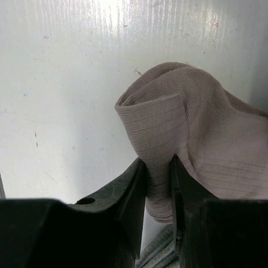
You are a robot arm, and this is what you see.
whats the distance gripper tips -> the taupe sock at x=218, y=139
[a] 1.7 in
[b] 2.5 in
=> [a] 1.7 in
